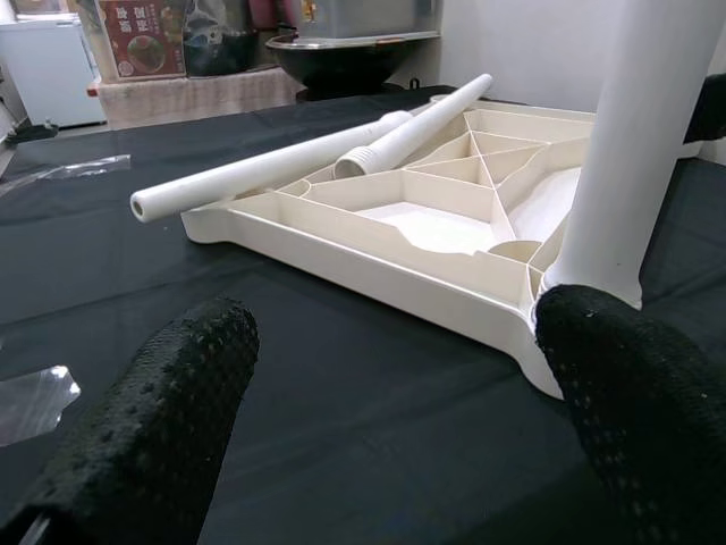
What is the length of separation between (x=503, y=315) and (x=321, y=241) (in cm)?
13.6

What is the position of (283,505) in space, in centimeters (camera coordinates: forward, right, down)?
(18.5, -3.5, 9.4)

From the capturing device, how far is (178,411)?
0.066 m

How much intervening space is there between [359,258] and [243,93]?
3.386 feet

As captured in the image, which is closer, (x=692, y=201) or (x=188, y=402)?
(x=188, y=402)

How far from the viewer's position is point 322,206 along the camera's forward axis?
37.7 cm

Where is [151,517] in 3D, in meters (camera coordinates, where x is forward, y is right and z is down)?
(0.060, -0.029, 0.032)

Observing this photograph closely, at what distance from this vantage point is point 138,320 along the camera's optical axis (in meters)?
0.293

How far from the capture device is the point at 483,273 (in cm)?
29.8

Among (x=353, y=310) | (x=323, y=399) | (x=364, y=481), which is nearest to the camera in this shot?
(x=364, y=481)

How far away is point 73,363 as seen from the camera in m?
0.258

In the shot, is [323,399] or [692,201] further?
[692,201]

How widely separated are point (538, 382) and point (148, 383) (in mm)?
212

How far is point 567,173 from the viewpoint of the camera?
484 millimetres

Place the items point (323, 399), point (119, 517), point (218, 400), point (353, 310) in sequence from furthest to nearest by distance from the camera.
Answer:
point (353, 310) → point (323, 399) → point (218, 400) → point (119, 517)

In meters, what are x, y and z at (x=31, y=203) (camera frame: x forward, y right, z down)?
(0.463, -0.342, -0.069)

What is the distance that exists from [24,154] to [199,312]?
2.295ft

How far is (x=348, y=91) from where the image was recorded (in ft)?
3.310

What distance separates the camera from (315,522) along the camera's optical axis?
179 mm

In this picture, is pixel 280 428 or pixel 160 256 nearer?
pixel 280 428

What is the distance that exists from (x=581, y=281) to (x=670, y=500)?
0.181m

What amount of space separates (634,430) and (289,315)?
0.797 feet

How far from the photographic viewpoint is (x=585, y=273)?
228 millimetres
